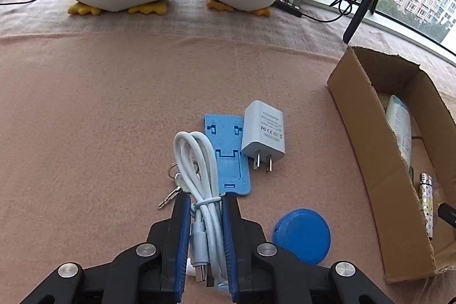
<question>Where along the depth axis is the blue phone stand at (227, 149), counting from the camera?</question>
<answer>I'd say 21.6 cm.</answer>
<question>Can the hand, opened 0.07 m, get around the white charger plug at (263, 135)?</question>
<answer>Yes</answer>
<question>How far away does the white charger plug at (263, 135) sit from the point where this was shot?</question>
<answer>Around 20.3 cm.</answer>
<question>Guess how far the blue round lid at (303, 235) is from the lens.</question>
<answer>It's roughly 17.5 cm from the lens.</answer>
